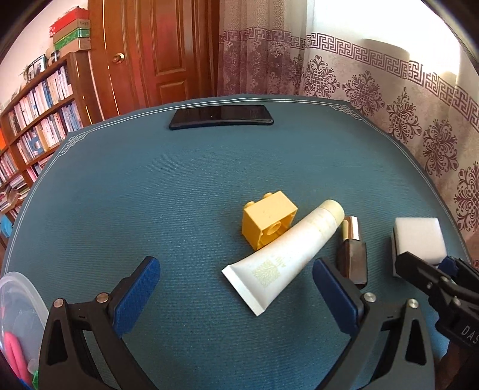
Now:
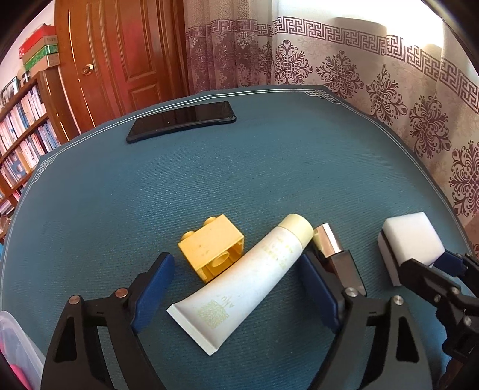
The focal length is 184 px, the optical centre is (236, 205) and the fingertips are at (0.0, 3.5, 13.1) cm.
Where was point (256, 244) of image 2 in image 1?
[302, 219]
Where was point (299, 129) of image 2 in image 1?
[328, 138]
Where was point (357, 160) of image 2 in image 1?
[375, 169]
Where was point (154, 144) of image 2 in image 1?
[196, 134]
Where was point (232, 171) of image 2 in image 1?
[274, 164]
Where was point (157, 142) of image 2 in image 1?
[199, 133]
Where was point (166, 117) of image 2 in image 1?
[208, 111]
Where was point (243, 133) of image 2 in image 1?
[280, 135]
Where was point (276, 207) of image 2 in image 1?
[311, 197]
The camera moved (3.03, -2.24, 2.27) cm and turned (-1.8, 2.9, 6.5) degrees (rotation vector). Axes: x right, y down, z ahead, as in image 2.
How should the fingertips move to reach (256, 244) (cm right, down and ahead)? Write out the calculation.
Same point in image 1: (302, 219)
Lens distortion: small
Without the rotation = (302, 219) rotated by (1.8, -2.9, -6.5) degrees = (292, 206)
Shift in y = 206 - 244 = -38 px
Pixels from centre = 206 - 205 = 1 px
Depth = (focal length * move down - pixels from centre * move ahead) / shift = (184 * (-2.24) - 1 * 2.27) / (-38) = (-412.16 - 2.27) / (-38) = -414.43 / (-38) = 10.9 cm
Right of the camera = (x - centre x) * depth / focal length = (256 - 236) * 10.9 / 184 = 1.2 cm
Down from the camera = (y - centre y) * depth / focal length = (244 - 205) * 10.9 / 184 = 2.3 cm
From the fingertips = (right, down, depth) - fingertips = (1.2, 2.3, 10.9) - (0.0, 3.5, 13.1) = (1.2, -1.2, -2.2) cm
Would closing now pinch that exact spot? maybe
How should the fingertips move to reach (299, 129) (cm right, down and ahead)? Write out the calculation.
Same point in image 1: (328, 138)
Lens distortion: too large to triangulate
Depth by eye: about 22.5 cm
Right of the camera: about 8.6 cm
Down from the camera: about -10.3 cm
From the fingertips = (right, down, depth) - fingertips = (8.6, -10.3, 22.5) - (0.0, 3.5, 13.1) = (8.6, -13.8, 9.4) cm
Would closing now pinch that exact spot? no
